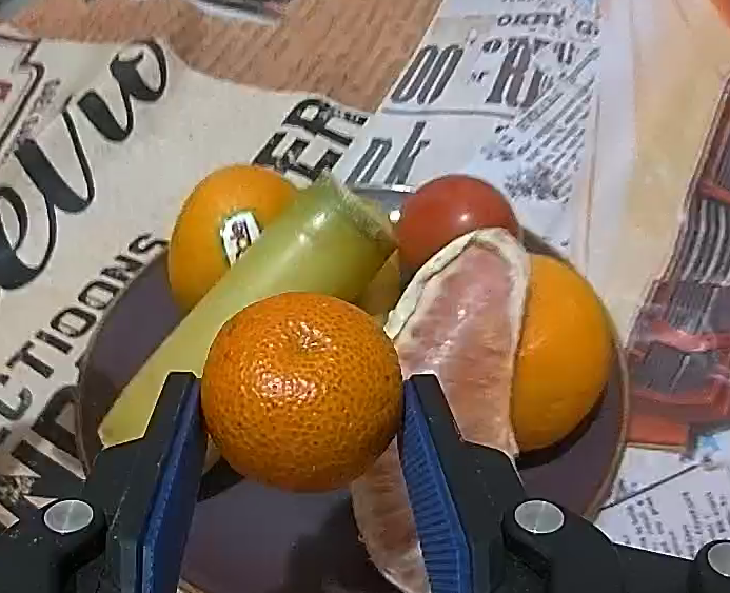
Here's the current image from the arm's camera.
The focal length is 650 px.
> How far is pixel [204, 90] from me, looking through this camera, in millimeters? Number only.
370
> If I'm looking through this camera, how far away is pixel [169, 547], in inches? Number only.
3.2
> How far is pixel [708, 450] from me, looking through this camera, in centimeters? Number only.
19.7
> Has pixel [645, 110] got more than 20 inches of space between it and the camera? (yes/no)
no
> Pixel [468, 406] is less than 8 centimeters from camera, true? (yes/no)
no
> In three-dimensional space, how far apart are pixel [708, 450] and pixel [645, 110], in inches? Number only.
7.1
